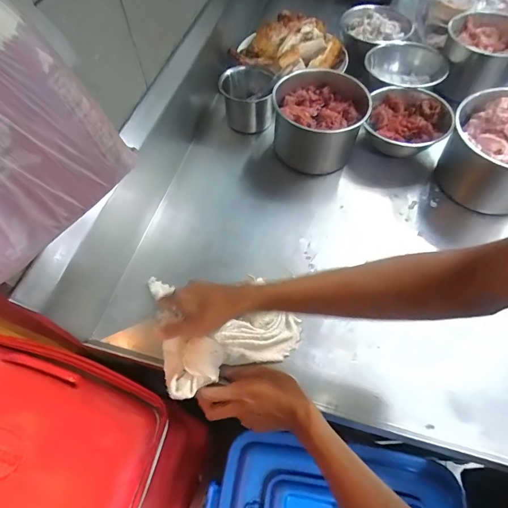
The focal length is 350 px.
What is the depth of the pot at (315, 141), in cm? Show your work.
Opposite edges: (322, 69), (322, 175)
Real size: about 20.4 cm
Apparent size = 175 - 69 = 106 px
Distance = focal length * real size / apparent size = 350 * 20.4 / 106 = 67.4 cm
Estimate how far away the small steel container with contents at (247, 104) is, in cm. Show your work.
Opposite edges: (247, 66), (247, 134)
Real size: about 14.4 cm
Apparent size = 134 - 66 = 68 px
Distance = focal length * real size / apparent size = 350 * 14.4 / 68 = 74.1 cm
